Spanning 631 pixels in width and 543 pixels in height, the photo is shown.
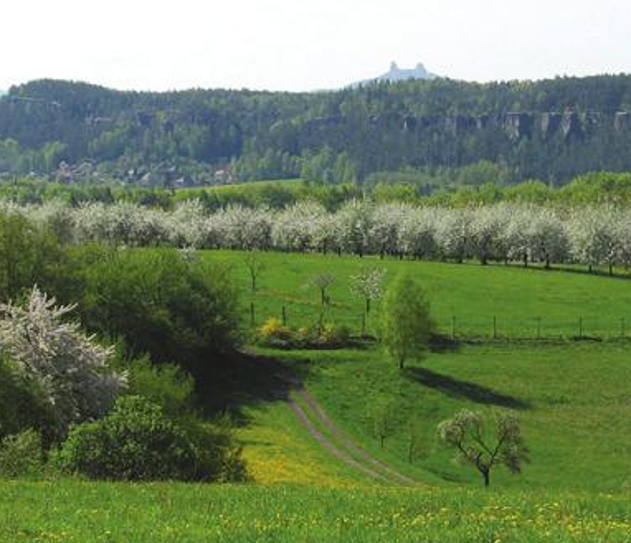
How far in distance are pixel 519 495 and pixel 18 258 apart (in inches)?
2227

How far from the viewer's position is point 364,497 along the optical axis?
2524 centimetres

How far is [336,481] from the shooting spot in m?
58.8

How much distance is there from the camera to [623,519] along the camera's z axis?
21769mm

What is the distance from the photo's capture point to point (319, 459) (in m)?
72.3

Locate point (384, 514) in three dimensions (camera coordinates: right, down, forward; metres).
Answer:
(1.39, 4.84, 22.43)

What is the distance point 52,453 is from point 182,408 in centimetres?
2616

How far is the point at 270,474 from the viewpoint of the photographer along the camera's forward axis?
58006 mm

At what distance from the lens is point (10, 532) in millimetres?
21224

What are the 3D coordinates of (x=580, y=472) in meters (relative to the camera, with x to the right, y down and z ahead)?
(17.52, 13.40, 72.77)

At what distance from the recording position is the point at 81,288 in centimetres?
7998

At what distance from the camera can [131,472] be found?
120 feet

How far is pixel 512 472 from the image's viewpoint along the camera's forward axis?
72.7 meters

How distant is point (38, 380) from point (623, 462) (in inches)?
1603

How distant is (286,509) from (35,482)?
326 inches

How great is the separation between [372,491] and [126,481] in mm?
8234

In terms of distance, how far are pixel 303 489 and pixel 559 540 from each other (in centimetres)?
1044

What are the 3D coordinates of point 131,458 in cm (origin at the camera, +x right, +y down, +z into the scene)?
(-570, 593, 3692)
